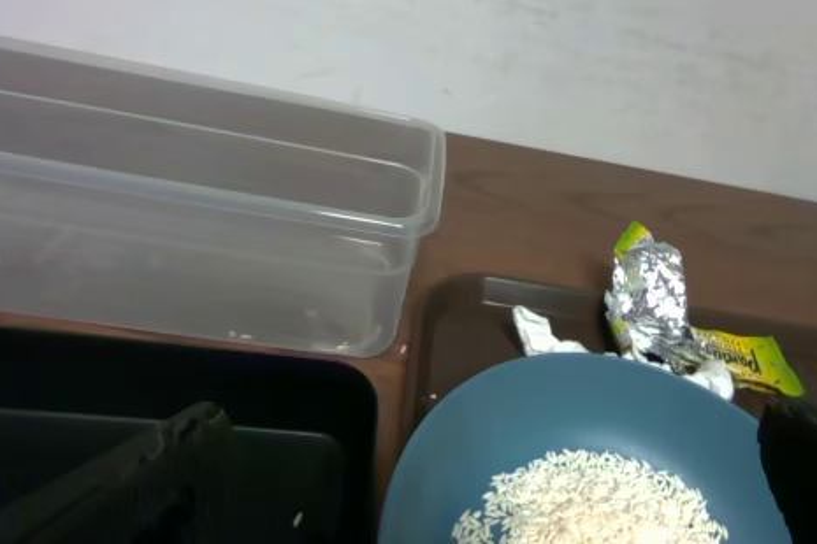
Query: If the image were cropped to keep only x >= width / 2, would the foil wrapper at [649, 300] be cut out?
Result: no
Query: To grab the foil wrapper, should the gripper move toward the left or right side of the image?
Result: right
